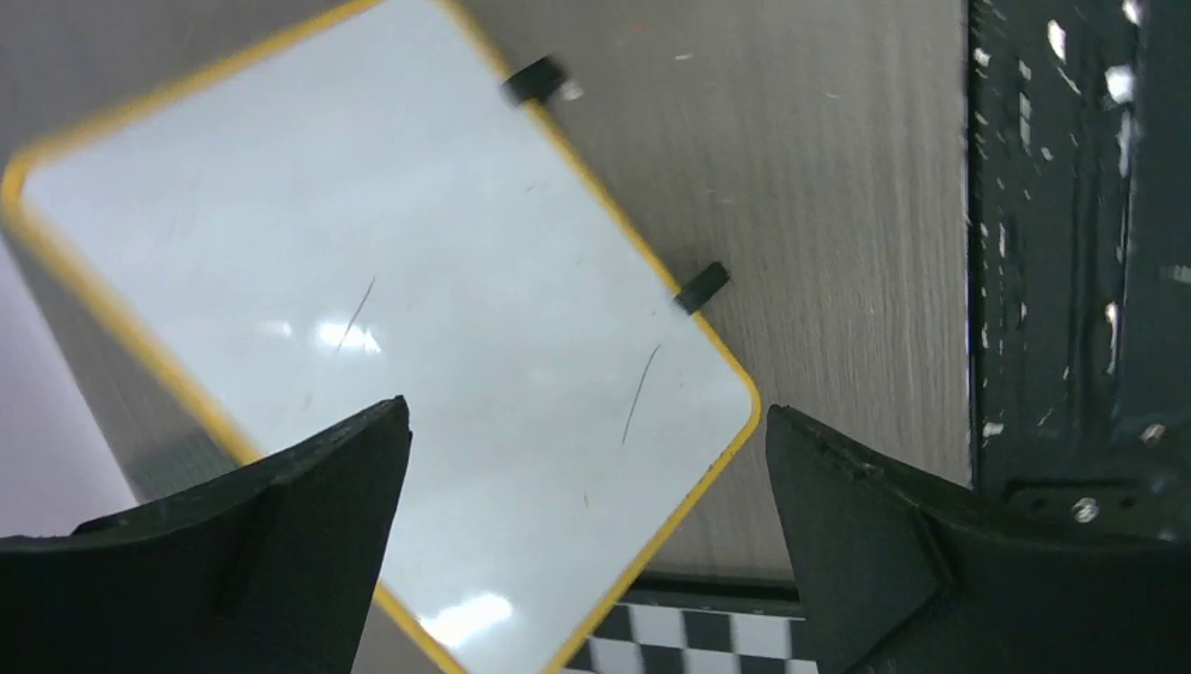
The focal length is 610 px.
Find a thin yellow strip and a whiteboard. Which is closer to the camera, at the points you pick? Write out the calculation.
Thin yellow strip: pixel (55, 253), depth ≈ 22.5 cm
Whiteboard: pixel (333, 228), depth ≈ 26.9 cm
Depths: 22.5 < 26.9
Closer to the camera: thin yellow strip
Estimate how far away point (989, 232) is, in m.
0.304
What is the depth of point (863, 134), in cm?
30.4
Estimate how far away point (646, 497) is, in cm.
30.4
